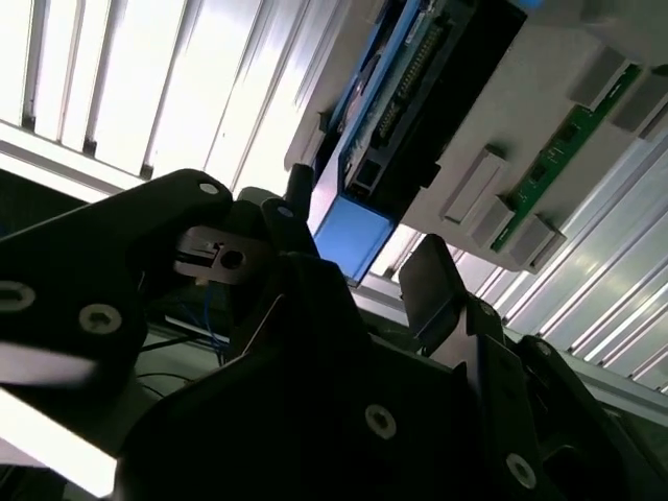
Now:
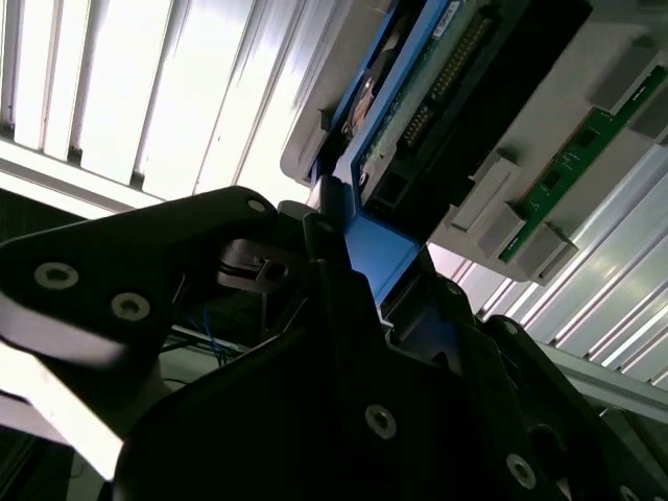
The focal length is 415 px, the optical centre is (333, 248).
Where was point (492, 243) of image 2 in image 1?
[484, 234]
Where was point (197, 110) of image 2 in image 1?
[205, 105]
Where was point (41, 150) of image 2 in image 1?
[59, 142]
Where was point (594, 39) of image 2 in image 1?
[574, 41]
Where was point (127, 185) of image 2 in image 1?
[137, 176]
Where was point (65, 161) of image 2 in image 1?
[80, 152]
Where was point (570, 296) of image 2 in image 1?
[558, 288]
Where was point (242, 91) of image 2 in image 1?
[248, 88]
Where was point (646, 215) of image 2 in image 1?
[629, 209]
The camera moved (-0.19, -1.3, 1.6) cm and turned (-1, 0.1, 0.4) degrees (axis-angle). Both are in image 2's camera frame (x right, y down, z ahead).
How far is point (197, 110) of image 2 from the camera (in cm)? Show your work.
Match in image 1: (205, 105)
Lens distortion: small
Without the rotation = (205, 105) rotated by (1, -0.1, -0.4) degrees = (202, 98)
Shift in y = 98 - 110 = -12 px
Pixels from centre = 98 - 248 = -150 px
Depth = (focal length * move down - pixels from centre * move ahead) / shift = (415 * (-1.3) - (-150) * 1.6) / (-12) = (-539.5 - (-240)) / (-12) = -299.5 / (-12) = 25.0 cm
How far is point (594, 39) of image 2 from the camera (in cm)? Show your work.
Match in image 1: (574, 41)
Lens distortion: small
Without the rotation = (574, 41) rotated by (1, -0.1, -0.4) degrees = (574, 30)
Shift in x = 574 - 594 = -20 px
Pixels from centre = 574 - 333 = 241 px
Depth = (focal length * move right - pixels from centre * move ahead) / shift = (415 * (-0.19) - 241 * 1.6) / (-20) = (-78.85 - 385.6) / (-20) = -464.45 / (-20) = 23.2 cm
